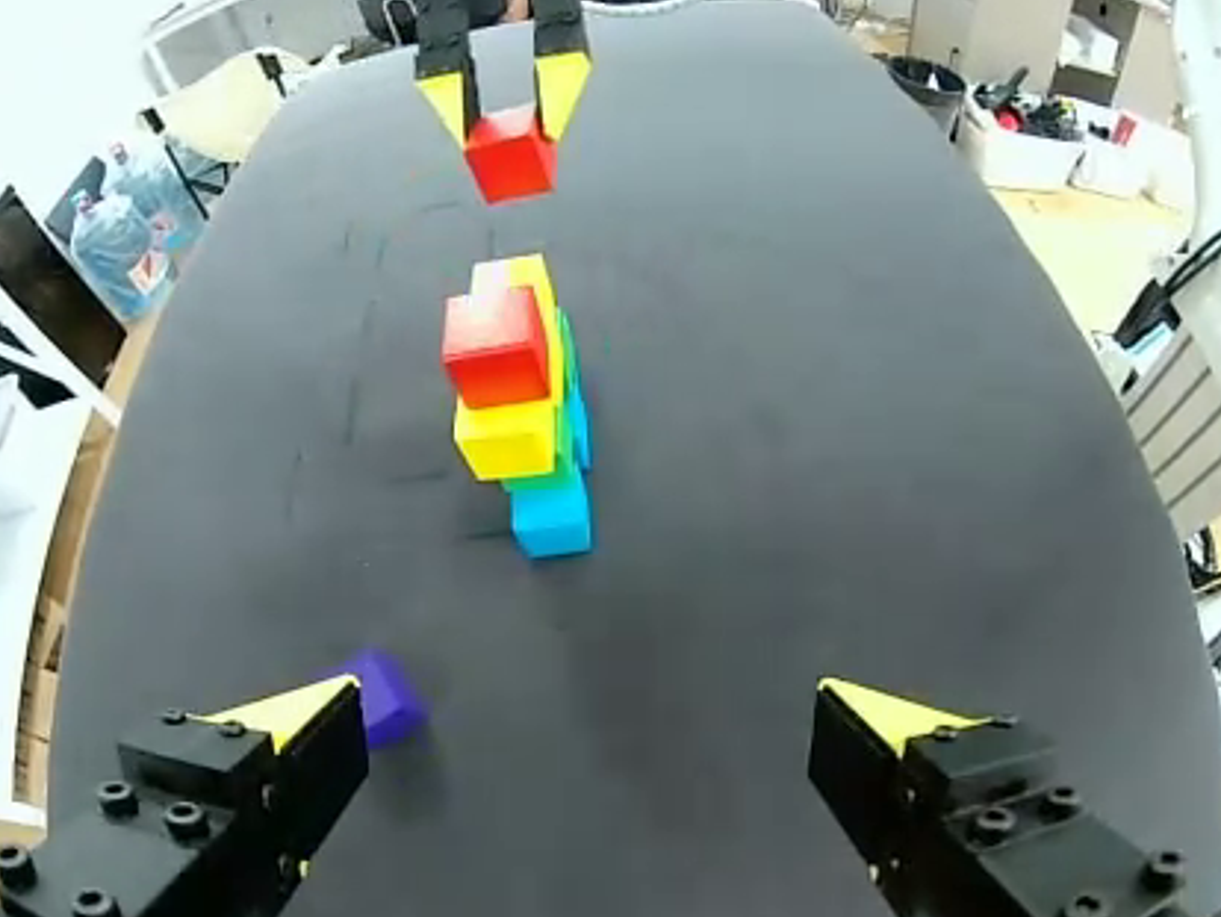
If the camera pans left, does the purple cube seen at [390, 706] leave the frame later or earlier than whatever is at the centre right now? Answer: Later
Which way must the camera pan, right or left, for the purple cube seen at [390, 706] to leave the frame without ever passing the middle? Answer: Right
